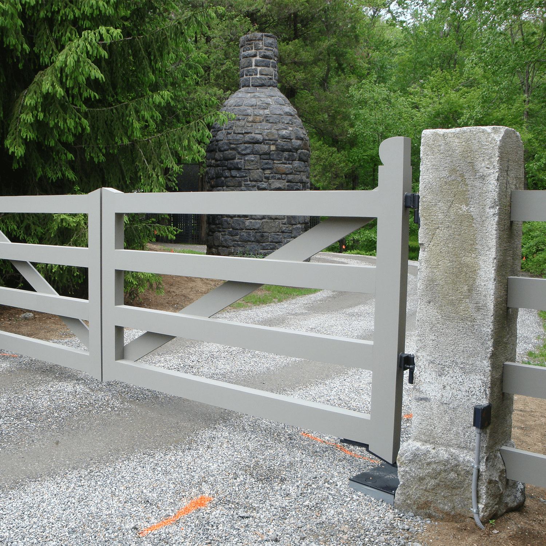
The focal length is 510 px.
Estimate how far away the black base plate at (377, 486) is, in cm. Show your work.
Opposite edges: (349, 483), (399, 483)
Physical size ~ 24.8 cm
Size in pixels = 399 - 349 = 50 px
Depth = focal length * physical size / size in pixels = 510 * 24.8 / 50 = 253.0 cm
